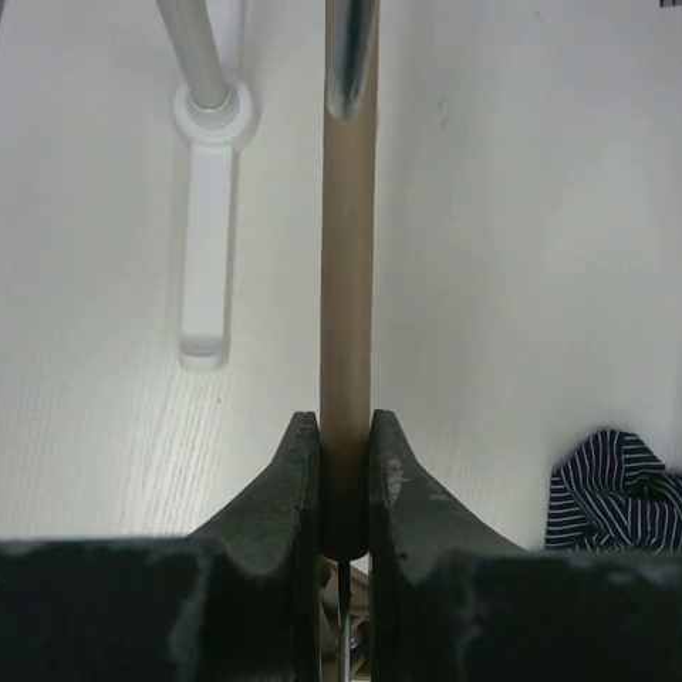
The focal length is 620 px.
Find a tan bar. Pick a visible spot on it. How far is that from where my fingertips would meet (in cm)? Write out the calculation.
Where the fingertips would meet: pixel (348, 420), depth ≈ 14.9 cm
Tan bar: pixel (348, 148), depth ≈ 11.0 cm
Forward = object depth − fingertip depth = 11.0 − 14.9 = -3.9 cm
Right of the fingertips ≈ 0.1 cm
Down from the fingertips ≈ -5.3 cm
Total distance = √(forward² + right² + down²) = √((-3.9)² + 0.1² + (-5.3)²) = 6.6 cm
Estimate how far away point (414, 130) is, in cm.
47.0
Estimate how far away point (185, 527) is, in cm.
43.9
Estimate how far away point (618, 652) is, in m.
0.032
